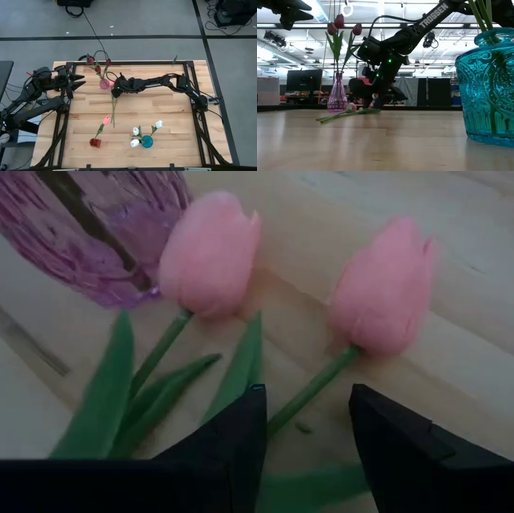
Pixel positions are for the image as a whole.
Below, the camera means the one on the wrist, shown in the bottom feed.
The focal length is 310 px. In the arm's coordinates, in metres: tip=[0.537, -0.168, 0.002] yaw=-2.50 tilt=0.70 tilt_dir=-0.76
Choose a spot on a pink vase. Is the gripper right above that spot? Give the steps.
Pink vase: at (99, 228)
Where the gripper would land: (313, 395)
Error right in the picture ≈ -0.067 m
Error up in the picture ≈ 0.052 m
Picture right, in the arm's axes = (cos(yaw), sin(yaw)) = (cos(-2.50), sin(-2.50)) = (-0.801, -0.598)
Picture up, in the arm's axes = (-sin(yaw), cos(yaw)) = (0.598, -0.801)
Move = error right × picture right + error up × picture up = -0.067 × (-0.801, -0.598) + 0.052 × (0.598, -0.801) = (0.085, -0.002) m
New position = tip + move = (0.537, -0.168) + (0.085, -0.002) = (0.622, -0.170) m
Distance to move = √(0.085² + (-0.002)²) = 0.085 m
Lined up (within 0.02 m)? 0.085 ≥ 0.02, so no
